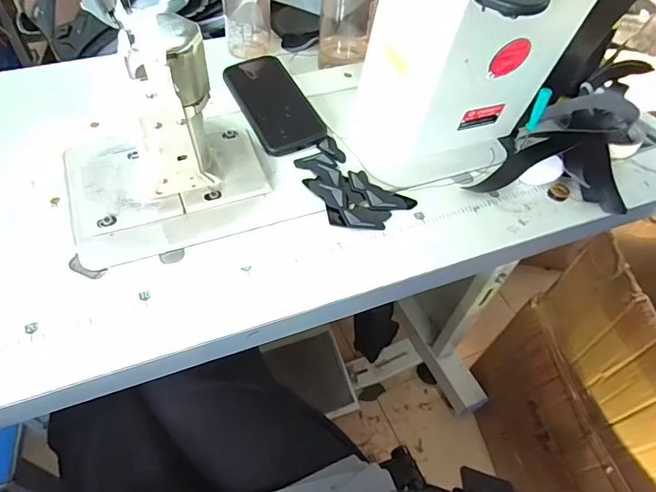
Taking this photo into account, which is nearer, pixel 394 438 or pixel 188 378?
pixel 188 378

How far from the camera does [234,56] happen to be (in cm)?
69.8

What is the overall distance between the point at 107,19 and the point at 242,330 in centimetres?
27.4

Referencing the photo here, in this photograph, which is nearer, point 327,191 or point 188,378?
point 188,378

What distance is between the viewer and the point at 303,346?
102.2 centimetres

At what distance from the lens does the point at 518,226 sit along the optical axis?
492 millimetres

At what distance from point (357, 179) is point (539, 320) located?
574mm

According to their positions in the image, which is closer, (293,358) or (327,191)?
(327,191)

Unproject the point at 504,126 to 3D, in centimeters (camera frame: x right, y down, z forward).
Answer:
(22.3, -15.4, 57.7)

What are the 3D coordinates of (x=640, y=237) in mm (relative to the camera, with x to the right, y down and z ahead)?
(527, -15, 787)

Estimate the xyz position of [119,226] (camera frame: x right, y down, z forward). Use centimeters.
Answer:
(-21.6, -2.0, 43.4)

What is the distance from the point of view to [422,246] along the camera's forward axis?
0.471m

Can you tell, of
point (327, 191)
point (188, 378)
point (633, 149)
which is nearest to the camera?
point (188, 378)

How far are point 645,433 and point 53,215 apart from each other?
809mm

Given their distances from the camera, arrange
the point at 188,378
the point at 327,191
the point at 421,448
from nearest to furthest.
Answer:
the point at 188,378 → the point at 327,191 → the point at 421,448

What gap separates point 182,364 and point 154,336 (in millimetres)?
36

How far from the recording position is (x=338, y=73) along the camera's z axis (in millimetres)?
624

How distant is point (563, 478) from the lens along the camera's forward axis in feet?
2.598

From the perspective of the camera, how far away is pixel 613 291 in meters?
0.666

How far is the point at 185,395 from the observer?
43.3cm

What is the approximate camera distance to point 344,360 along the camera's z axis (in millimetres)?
1130

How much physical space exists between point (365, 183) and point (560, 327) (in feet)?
1.778

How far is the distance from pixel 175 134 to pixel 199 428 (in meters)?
0.288
